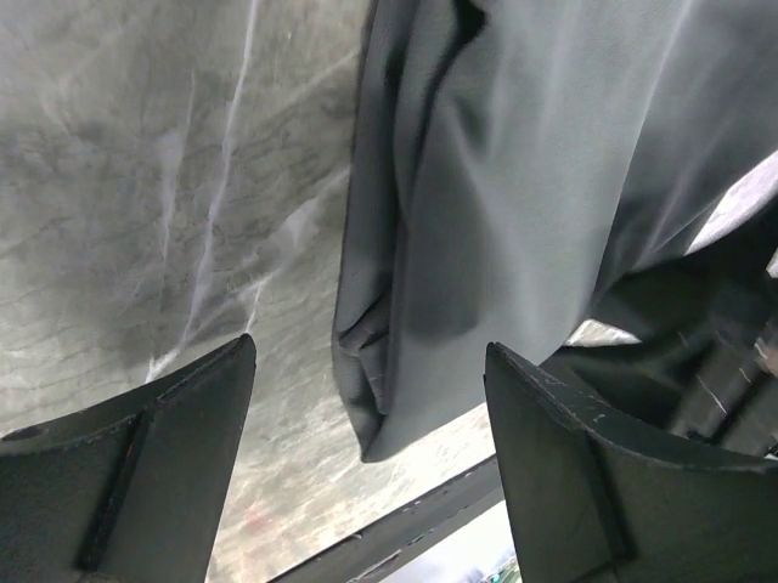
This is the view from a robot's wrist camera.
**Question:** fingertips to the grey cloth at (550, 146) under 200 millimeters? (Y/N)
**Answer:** Y

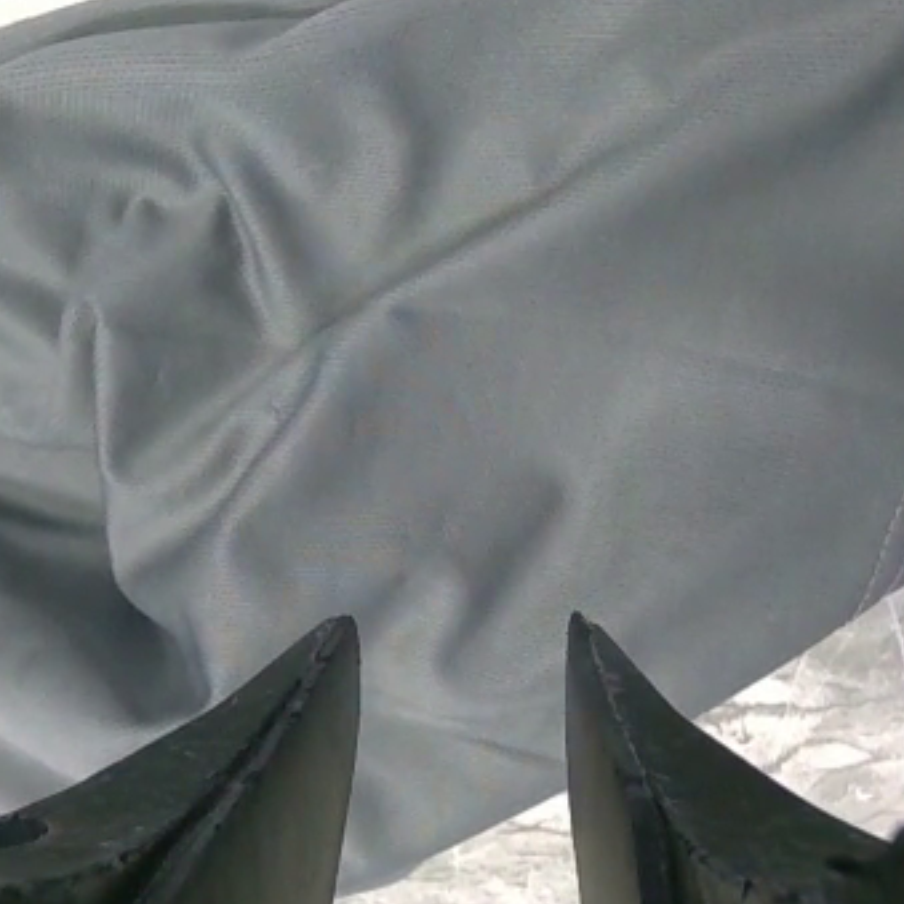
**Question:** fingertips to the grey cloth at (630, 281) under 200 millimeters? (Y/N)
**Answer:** Y

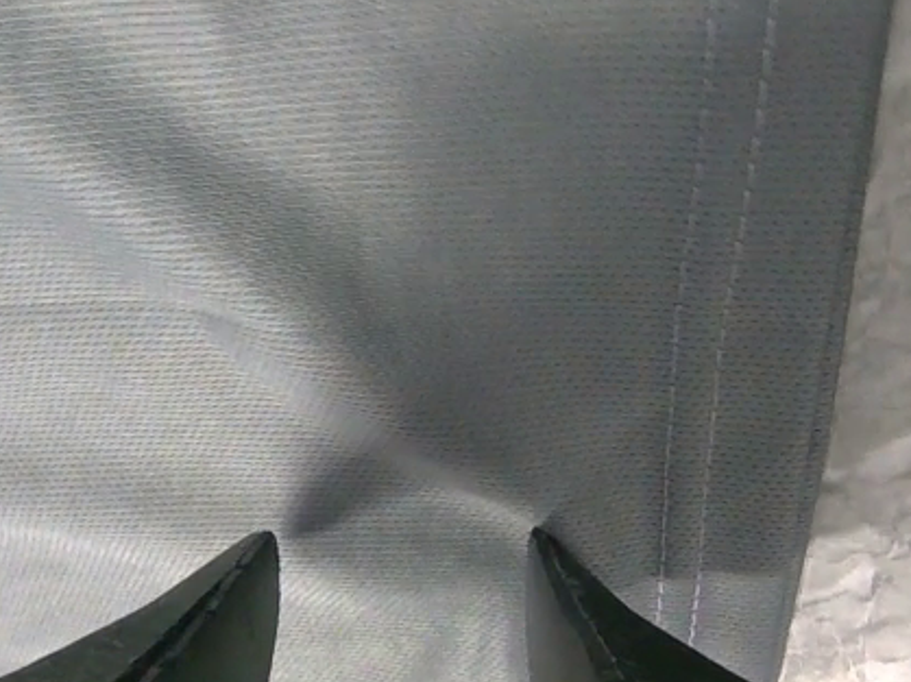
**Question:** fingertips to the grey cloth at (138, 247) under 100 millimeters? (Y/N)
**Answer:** Y

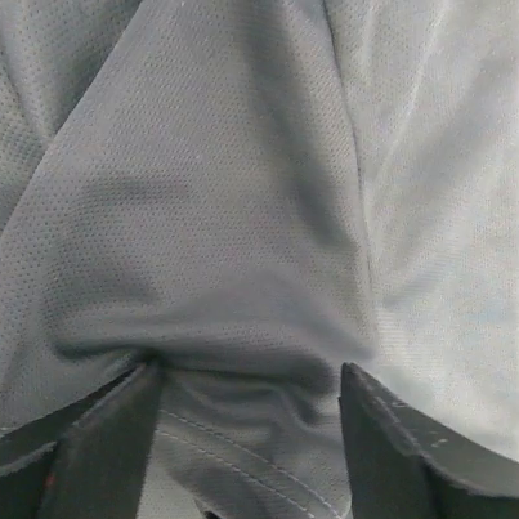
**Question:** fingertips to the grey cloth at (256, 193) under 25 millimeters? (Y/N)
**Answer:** N

